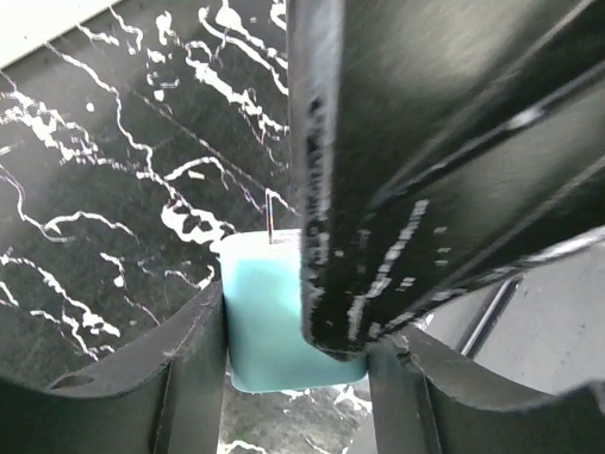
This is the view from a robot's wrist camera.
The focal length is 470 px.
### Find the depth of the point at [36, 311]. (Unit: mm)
approx. 308 mm

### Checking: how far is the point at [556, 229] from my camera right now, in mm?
approx. 67 mm

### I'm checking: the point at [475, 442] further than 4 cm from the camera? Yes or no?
yes

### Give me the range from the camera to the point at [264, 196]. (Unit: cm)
approx. 33.8 cm

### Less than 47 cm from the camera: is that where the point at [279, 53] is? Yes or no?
yes

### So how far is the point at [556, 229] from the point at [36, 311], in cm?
approx. 32.8 cm

